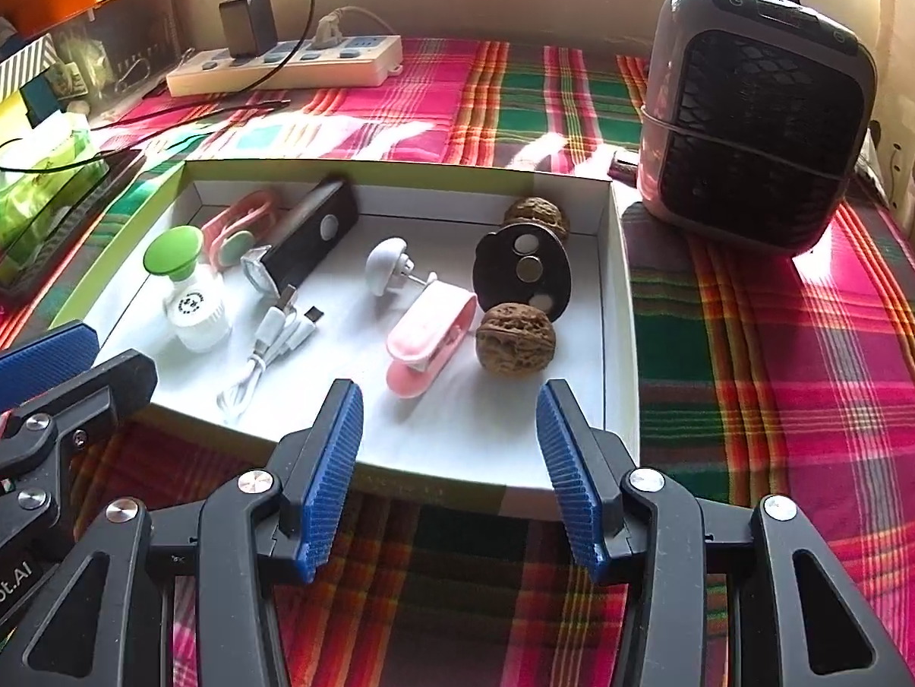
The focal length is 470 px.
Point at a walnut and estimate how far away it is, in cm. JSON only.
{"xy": [514, 341], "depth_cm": 16.6}
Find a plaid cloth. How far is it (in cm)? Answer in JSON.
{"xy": [818, 379], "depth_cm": 16.5}
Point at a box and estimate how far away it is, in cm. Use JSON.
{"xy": [463, 444], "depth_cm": 16.1}
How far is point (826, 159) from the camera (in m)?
0.160
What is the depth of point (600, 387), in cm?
17.3
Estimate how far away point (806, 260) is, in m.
0.218
